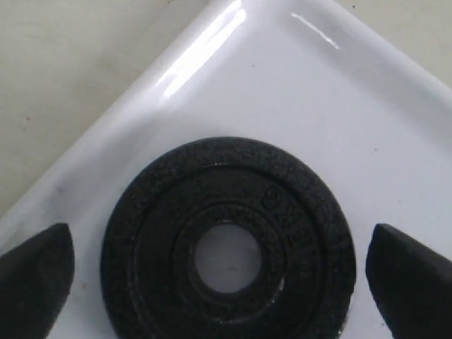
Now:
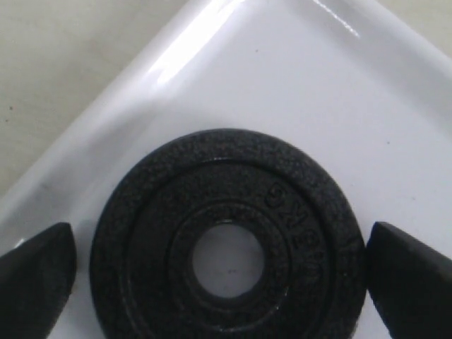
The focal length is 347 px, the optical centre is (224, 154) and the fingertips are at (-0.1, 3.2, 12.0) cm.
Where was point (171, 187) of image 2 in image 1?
[175, 190]
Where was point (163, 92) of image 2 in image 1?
[168, 104]
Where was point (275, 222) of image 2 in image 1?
[271, 222]
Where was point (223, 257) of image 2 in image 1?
[222, 255]
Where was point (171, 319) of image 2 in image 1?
[175, 312]
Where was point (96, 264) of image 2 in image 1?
[106, 261]
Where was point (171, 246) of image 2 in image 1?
[175, 244]
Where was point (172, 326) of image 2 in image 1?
[175, 317]
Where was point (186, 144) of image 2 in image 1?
[190, 151]
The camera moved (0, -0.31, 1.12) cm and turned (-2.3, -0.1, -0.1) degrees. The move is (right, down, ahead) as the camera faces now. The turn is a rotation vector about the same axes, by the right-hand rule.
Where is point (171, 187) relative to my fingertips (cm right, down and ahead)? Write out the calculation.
In image 1: (175, 190)
Lens distortion: small
Without the rotation = (175, 190) rotated by (2.3, 0.1, 0.1) degrees = (176, 176)
Disparity in y = 176 - 187 = -11 px
Pixels from centre = 176 - 154 = 22 px
Depth = (focal length × move down - pixels from centre × move ahead) / disparity = (347 × (-0.31) - 22 × 1.12) / (-11) = (-107.57 - 24.64) / (-11) = -132.21 / (-11) = 12.0 cm
Right of the camera = (x - centre x) × depth / focal length = (171 - 224) × 12.0 / 347 = -1.8 cm
Down from the camera = (y - centre y) × depth / focal length = (187 - 154) × 12.0 / 347 = 1.1 cm
Offset = (right, down, depth) - fingertips = (-1.8, 1.1, 12.0) - (-0.1, 3.2, 12.0) = (-1.7, -2.1, 0.0) cm
If I closed now, would that point be between the fingertips? no
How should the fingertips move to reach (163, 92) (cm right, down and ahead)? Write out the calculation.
In image 1: (168, 104)
Lens distortion: small
Without the rotation = (168, 104) rotated by (2.3, 0.1, 0.1) degrees = (168, 90)
Disparity in x = 168 - 163 = 5 px, too small to triangulate
Depth ≈ 13.5 cm
Right of the camera = (x - centre x) × depth / focal length = (163 - 224) × 13.5 / 347 = -2.4 cm
Down from the camera = (y - centre y) × depth / focal length = (92 - 154) × 13.5 / 347 = -2.4 cm
Offset = (right, down, depth) - fingertips = (-2.4, -2.4, 13.5) - (-0.1, 3.2, 12.0) = (-2.3, -5.6, 1.5) cm
If I closed now, would that point be between the fingertips? no
